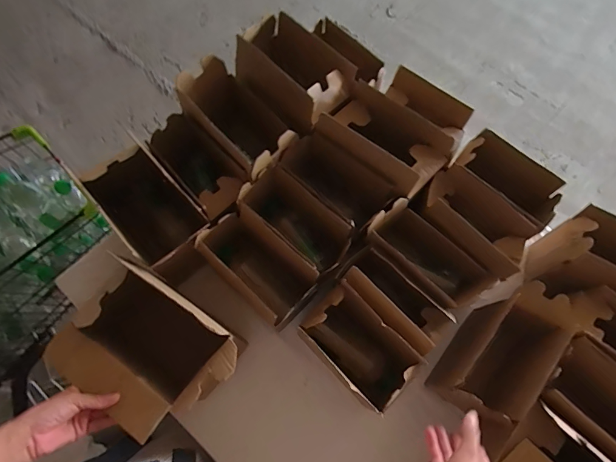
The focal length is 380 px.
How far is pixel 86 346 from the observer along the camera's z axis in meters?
0.593

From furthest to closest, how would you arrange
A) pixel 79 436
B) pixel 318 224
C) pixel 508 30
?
pixel 508 30 > pixel 318 224 > pixel 79 436

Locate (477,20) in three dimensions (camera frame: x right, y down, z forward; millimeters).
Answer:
(924, -1144, 2054)

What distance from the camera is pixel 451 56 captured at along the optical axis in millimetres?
2048

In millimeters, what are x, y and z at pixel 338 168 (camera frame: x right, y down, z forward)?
(61, -124, 743)

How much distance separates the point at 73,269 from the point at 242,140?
0.516 metres

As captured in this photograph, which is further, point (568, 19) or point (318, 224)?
point (568, 19)

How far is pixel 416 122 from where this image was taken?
74.3 cm

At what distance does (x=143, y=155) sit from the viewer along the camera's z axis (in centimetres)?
68.7

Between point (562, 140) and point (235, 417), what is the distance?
6.448 ft

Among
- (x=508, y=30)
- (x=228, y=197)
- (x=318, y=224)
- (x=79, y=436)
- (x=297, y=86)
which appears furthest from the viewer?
(x=508, y=30)

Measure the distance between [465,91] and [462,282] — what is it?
5.208ft

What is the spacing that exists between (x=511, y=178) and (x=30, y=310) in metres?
1.154

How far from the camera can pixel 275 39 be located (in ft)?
2.789

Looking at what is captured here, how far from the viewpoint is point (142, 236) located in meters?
0.779

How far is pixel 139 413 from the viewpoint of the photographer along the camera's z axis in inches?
22.20

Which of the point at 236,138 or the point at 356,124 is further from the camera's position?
the point at 236,138

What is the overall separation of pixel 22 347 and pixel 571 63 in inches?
103.88

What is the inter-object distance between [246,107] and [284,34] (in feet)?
0.622

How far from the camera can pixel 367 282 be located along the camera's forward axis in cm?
64.3

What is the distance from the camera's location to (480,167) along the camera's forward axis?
0.750m

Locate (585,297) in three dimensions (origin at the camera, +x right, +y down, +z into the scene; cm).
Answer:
(49.2, 11.9, 66.9)

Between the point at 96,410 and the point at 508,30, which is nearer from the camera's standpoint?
the point at 96,410
